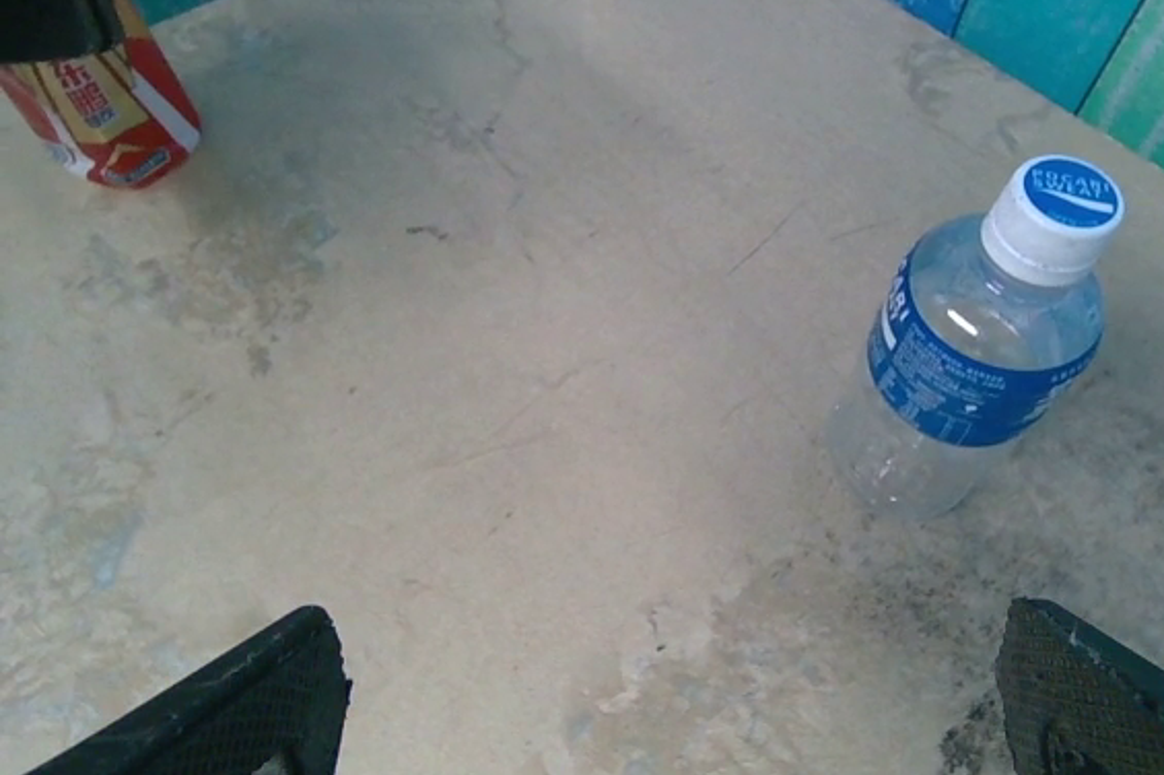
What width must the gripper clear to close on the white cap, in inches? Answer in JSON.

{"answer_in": 1.1}

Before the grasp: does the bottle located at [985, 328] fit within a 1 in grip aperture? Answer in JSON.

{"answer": false}

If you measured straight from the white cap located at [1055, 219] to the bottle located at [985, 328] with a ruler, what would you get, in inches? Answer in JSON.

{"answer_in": 1.5}

